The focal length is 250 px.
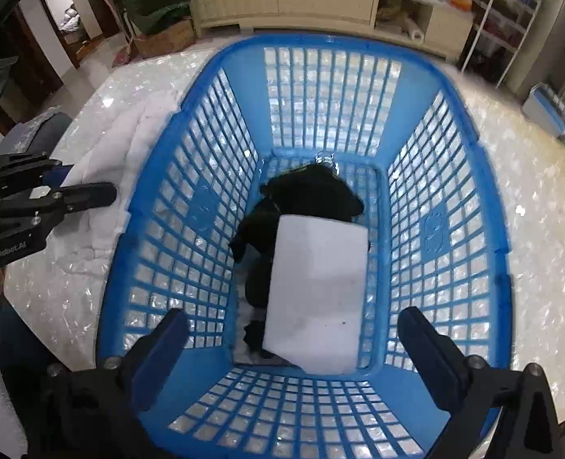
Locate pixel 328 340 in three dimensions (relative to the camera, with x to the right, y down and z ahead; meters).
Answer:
(0.026, 0.064, 0.130)

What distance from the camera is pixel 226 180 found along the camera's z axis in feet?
0.62

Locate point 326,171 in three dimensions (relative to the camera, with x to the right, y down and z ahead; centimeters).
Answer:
(3.4, -4.4, 18.3)

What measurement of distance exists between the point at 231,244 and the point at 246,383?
11.0 centimetres

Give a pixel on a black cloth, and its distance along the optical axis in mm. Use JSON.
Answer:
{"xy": [313, 197], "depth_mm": 182}

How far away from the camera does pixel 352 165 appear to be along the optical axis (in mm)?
252

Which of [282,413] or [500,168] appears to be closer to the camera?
[282,413]

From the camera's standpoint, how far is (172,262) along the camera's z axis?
0.13m

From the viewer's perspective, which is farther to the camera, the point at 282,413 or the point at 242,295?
the point at 242,295

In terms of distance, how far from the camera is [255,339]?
0.17 metres

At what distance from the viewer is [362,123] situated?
0.21 metres

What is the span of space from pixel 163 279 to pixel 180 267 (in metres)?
0.02

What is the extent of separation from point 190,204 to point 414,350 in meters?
0.14

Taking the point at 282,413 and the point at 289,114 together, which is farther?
the point at 289,114

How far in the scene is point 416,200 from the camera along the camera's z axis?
0.17 metres

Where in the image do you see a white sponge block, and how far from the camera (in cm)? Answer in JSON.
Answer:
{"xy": [317, 290], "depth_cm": 13.8}

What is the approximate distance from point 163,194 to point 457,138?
17.5 cm

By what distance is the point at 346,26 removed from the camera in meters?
1.06

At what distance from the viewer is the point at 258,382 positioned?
0.528ft
